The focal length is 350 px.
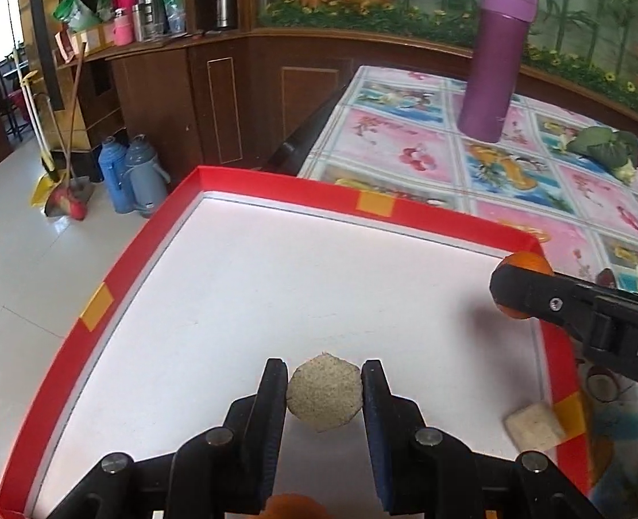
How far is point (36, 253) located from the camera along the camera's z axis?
1.353m

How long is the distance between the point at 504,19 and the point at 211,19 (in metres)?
1.357

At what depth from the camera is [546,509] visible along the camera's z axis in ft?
0.150

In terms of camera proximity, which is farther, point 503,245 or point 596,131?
point 596,131

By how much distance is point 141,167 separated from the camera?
1.336 meters

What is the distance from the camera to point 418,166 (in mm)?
349

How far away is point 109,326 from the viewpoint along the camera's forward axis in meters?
0.174

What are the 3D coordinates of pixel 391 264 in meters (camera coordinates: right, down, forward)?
(0.048, 0.003, 0.232)

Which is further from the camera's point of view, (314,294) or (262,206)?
(262,206)

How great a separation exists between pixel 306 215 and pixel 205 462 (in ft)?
0.689

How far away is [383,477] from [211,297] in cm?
15.7

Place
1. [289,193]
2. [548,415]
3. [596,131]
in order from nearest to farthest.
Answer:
[548,415], [289,193], [596,131]

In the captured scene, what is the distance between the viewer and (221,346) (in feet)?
0.590

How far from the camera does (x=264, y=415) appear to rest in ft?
0.280

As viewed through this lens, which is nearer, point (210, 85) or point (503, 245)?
point (503, 245)

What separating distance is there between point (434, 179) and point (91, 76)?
6.364ft

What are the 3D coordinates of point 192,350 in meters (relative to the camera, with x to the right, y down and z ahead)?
(-0.068, 0.048, 0.176)

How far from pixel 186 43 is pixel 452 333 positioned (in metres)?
1.389

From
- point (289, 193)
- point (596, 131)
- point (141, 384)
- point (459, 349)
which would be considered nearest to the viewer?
point (141, 384)

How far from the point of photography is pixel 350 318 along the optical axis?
199 mm

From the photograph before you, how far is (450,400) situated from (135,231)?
5.194ft

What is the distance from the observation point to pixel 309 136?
14.70 inches

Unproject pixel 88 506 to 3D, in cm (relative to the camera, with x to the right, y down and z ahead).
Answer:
(-4.9, 5.0, 4.8)
